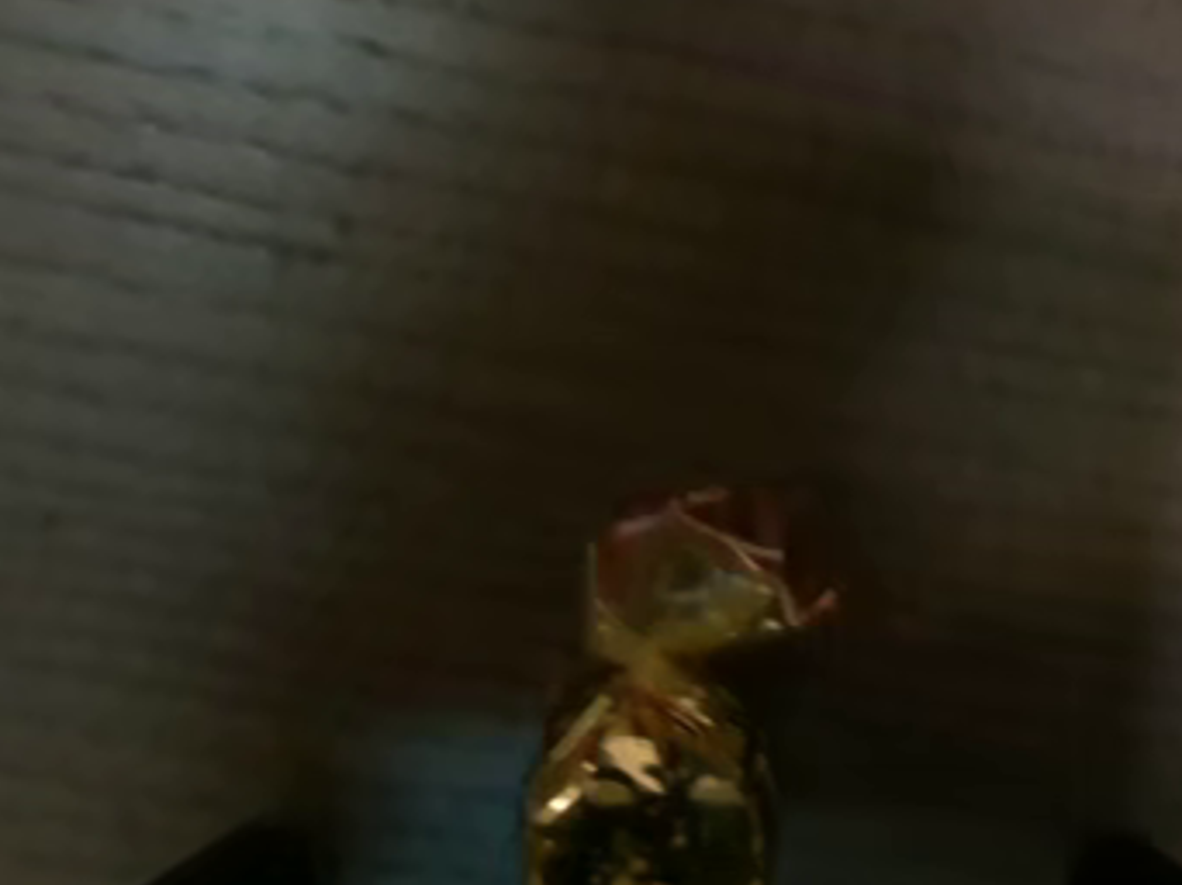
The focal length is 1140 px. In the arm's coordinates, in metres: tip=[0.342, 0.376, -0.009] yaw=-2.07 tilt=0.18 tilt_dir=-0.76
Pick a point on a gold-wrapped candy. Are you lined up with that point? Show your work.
Gold-wrapped candy: pixel (648, 803)
Going straight down, the gripper lands at: (706, 832)
Gap right in the image ~ -0.005 m
Gap up in the image ~ 0.010 m
Image right, in the arm's axes = (cos(yaw), sin(yaw)) = (cos(-2.07), sin(-2.07)) = (-0.479, -0.878)
Image up, in the arm's axes = (-sin(yaw), cos(yaw)) = (0.878, -0.479)
Move = gap right * image right + gap up * image up = -0.005 * (-0.479, -0.878) + 0.010 * (0.878, -0.479) = (0.011, 0.000) m
Goal = tip + move = (0.342, 0.376) + (0.011, 0.000) = (0.353, 0.376) m
Distance to move = sqrt(0.011**2 + 0.000**2) = 0.011 m
Lined up (within 0.02 m)? 0.011 < 0.02, so yes
